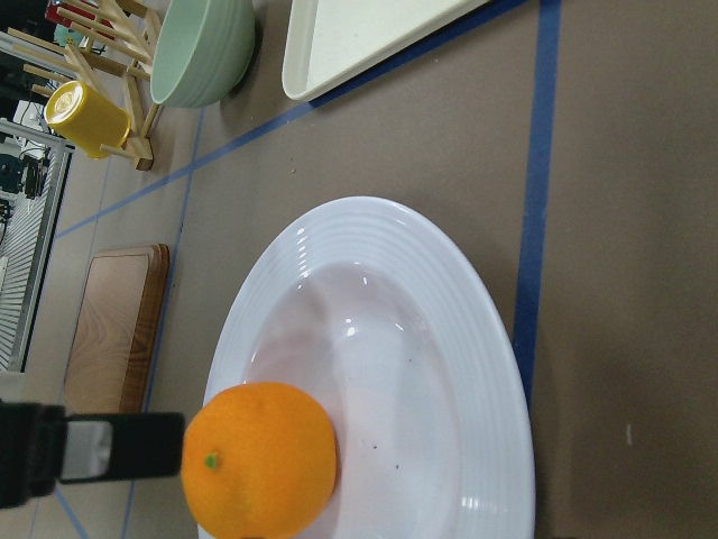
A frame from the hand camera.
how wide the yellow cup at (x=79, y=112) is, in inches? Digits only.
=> 2.6
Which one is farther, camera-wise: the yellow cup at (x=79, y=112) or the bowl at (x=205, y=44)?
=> yellow cup
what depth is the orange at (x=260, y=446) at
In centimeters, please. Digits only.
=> 22.1
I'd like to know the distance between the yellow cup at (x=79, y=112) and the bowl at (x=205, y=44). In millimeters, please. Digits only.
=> 286
